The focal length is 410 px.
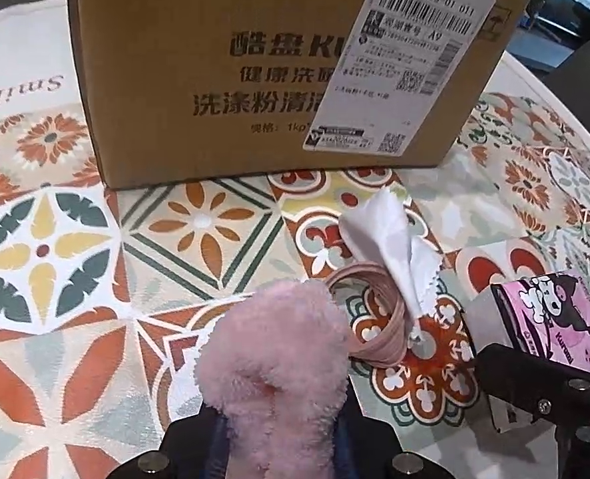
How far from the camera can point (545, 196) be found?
0.31 m

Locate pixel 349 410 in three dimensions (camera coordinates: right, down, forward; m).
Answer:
(0.015, 0.044, 0.100)

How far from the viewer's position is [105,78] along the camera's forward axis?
0.524 ft

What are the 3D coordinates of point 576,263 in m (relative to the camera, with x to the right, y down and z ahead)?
(0.224, 0.012, 0.271)

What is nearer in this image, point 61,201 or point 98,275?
point 98,275

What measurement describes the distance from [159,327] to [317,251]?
0.306 feet

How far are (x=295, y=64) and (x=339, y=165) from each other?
86mm

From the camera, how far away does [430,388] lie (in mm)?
185

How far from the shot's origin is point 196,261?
20.5cm

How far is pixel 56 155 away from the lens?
233 mm

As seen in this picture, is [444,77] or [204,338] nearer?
[204,338]

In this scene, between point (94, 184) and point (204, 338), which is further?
point (94, 184)

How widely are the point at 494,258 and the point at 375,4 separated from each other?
6.87 inches

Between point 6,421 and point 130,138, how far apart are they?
0.15 metres

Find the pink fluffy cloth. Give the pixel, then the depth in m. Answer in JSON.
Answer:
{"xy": [278, 397], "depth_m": 0.101}

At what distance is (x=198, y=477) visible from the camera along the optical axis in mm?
70

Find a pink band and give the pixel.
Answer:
[368, 320]

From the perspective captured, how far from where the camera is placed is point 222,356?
10.5 cm

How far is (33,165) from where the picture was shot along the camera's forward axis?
0.738 feet
